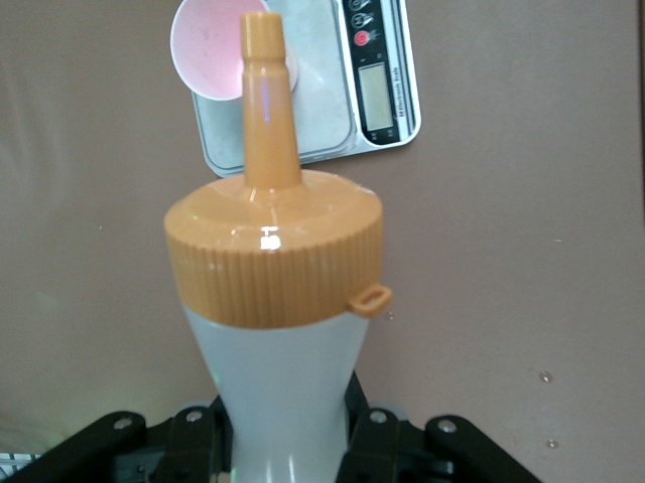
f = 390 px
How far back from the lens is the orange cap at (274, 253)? 0.07m
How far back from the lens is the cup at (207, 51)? 0.26m
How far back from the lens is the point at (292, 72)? 0.32m
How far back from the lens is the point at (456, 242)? 0.36m
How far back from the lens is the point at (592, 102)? 0.32m
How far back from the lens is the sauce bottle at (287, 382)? 0.08m
